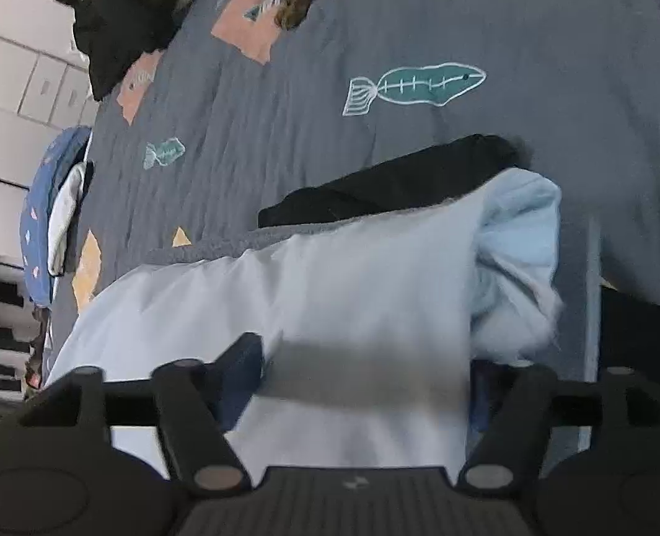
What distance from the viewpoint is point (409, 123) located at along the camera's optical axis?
0.403 m

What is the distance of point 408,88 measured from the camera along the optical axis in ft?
1.338

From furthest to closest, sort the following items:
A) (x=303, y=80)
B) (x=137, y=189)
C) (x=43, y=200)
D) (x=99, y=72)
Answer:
(x=43, y=200) > (x=99, y=72) > (x=137, y=189) > (x=303, y=80)

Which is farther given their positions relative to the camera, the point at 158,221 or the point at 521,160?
the point at 158,221

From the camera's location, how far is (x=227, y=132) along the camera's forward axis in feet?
2.138

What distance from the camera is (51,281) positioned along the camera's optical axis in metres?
1.324

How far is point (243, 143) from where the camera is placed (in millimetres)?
613

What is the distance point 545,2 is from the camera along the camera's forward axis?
309 mm

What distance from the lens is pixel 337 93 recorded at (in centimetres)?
48.3

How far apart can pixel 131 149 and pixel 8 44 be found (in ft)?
5.279

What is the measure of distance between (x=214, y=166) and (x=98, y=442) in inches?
25.14

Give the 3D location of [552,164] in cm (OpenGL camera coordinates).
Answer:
(15.9, 7.2, -29.9)

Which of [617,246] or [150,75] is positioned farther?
[150,75]

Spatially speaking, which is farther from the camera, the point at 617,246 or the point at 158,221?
the point at 158,221

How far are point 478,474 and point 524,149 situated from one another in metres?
0.308

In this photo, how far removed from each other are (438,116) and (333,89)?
15.7cm

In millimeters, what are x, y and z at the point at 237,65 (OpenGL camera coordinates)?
(-147, 312, -665)

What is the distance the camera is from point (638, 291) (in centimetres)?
24.2

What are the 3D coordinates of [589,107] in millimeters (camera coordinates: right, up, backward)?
(186, 113, -281)

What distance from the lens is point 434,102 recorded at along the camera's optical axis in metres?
0.385

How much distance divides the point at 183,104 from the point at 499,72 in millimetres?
615

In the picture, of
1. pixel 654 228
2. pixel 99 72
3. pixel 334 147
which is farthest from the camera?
pixel 99 72

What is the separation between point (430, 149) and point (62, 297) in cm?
128.6
